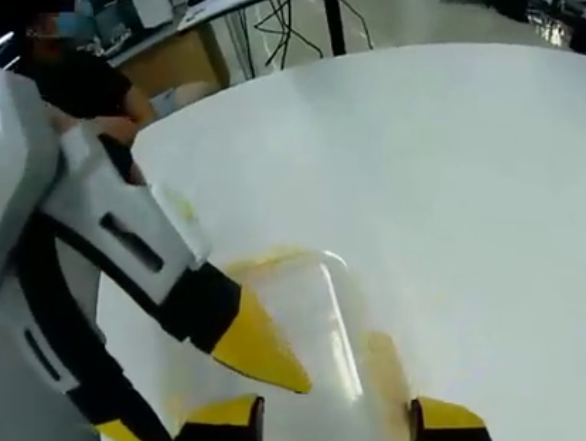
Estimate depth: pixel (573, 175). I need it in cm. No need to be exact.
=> That's 22 cm.
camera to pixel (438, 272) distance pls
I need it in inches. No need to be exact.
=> Roughly 8 in.
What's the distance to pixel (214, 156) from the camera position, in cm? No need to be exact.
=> The camera is 36 cm from pixel (214, 156).
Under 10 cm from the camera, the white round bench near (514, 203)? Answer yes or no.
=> No
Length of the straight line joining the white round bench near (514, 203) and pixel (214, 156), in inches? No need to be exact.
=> Approximately 13 in.
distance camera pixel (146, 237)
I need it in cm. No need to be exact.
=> Approximately 9 cm.
